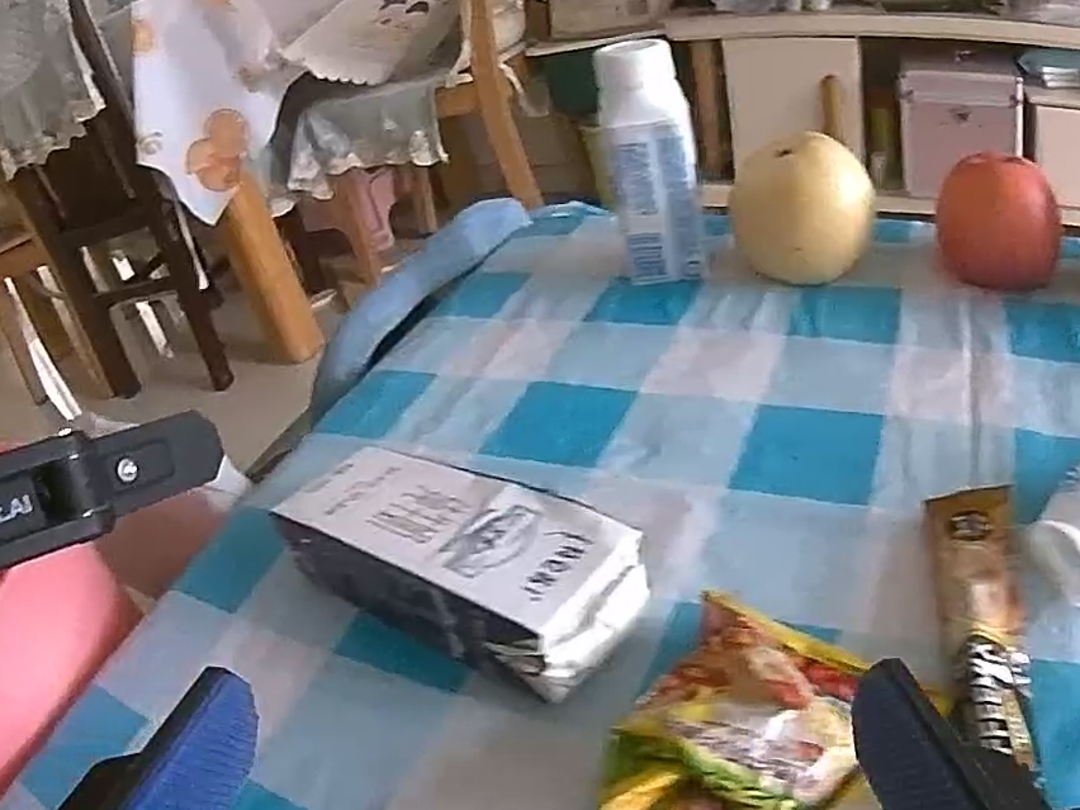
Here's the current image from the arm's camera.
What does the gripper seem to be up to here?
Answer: It seems to be reaching over a table of food and drink items, perhaps to pick one up.
Which is the closer of the two, the crumpled yellow snack wrapper at (734, 738) or the red apple at (1000, 221)?
Answer: the crumpled yellow snack wrapper
Tell me if the thing at (468, 586) would slide into a 3.9 in opening without touching the sides. Return a boolean.
Answer: true
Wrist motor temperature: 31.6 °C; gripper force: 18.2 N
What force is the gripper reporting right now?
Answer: The gripper is reporting a force of 18.2 N.
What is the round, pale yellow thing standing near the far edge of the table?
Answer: A pear, probably an Asian pear
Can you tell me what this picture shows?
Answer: A gripper's view of a table with a blue and white checked cloth, holding a carton, a bottle, two fruits and some snack packets, with wooden chairs and cabinets behind.
